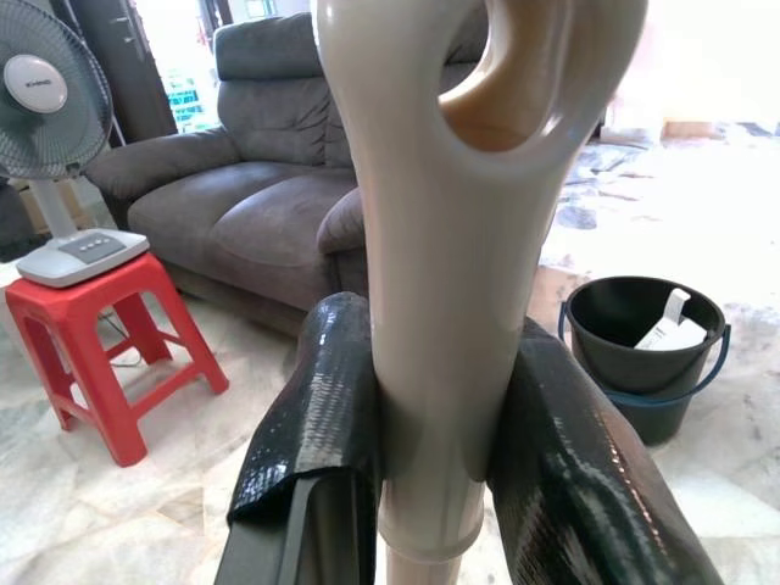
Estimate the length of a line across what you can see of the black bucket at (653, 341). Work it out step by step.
Actual size ≈ 27.8 cm
Edge pixels: (603, 279), (696, 393)
Apparent size = √((696 - 603)² + (393 - 279)²) = 147 px
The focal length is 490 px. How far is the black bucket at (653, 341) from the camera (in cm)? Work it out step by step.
Distance from the camera = focal length · actual size / apparent size = 490 · 27.8 / 147 = 92.7 cm
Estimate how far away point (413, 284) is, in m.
0.062
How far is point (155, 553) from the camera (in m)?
0.901
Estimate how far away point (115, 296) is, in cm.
105.2
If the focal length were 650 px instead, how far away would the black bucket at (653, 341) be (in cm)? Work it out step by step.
Distance from the camera = focal length · actual size / apparent size = 650 · 27.8 / 147 = 122.9 cm
